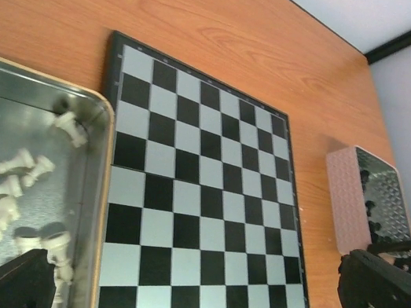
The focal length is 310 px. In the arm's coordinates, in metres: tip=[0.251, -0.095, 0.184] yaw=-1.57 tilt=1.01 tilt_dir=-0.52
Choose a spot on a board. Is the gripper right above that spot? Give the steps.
Board: at (195, 180)
Spot straight below the gripper: (55, 276)
Offset right in the picture ≈ 0.120 m
Offset up in the picture ≈ 0.094 m
Picture right, in the arm's axes = (cos(yaw), sin(yaw)) = (cos(-1.57), sin(-1.57)) = (0.001, -1.000)
Picture up, in the arm's axes = (-sin(yaw), cos(yaw)) = (1.000, 0.001)
Move = offset right · picture right + offset up · picture up = 0.120 · (0.001, -1.000) + 0.094 · (1.000, 0.001) = (0.094, -0.120) m
Target = tip + move = (0.251, -0.095) + (0.094, -0.120) = (0.345, -0.215) m
Distance to move = √(0.094² + (-0.120)²) = 0.152 m
Lined up (within 0.02 m)? 0.152 ≥ 0.02, so no
